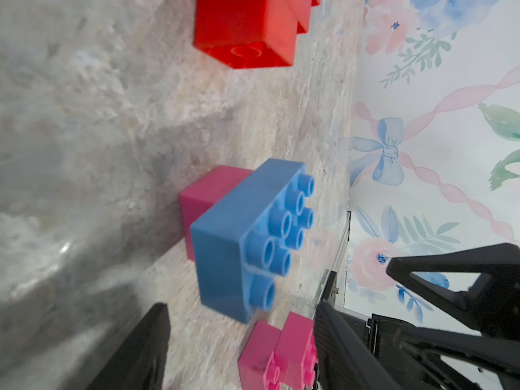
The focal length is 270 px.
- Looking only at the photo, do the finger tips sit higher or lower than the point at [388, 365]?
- higher
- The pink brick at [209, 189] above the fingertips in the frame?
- yes
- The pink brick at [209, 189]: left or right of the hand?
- left
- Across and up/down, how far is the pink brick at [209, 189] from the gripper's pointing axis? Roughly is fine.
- left: 13 mm / up: 32 mm
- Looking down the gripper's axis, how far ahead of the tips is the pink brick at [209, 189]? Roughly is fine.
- 24 mm
